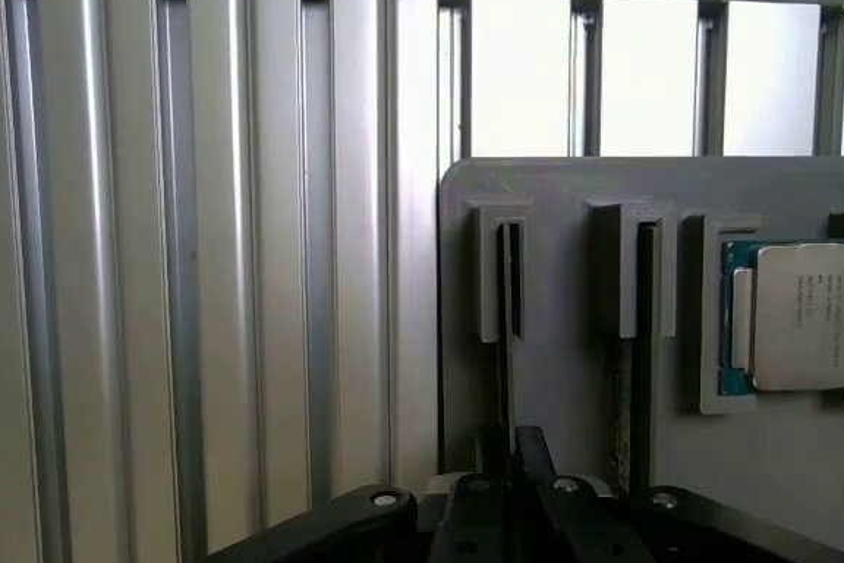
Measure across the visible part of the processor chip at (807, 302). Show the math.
Physical size ≈ 4.3 cm
Opposite edges: (806, 242), (809, 390)
Apparent size = √((809 - 806)² + (390 - 242)²) = 148 px
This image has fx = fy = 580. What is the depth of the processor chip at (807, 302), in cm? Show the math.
Depth = focal length × physical size / apparent size = 580 × 4.3 / 148 = 16.9 cm
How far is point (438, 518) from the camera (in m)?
0.109
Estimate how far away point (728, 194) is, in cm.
17.2
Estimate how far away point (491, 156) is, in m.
0.172
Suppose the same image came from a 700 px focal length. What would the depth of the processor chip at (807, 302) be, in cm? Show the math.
Depth = focal length × physical size / apparent size = 700 × 4.3 / 148 = 20.3 cm
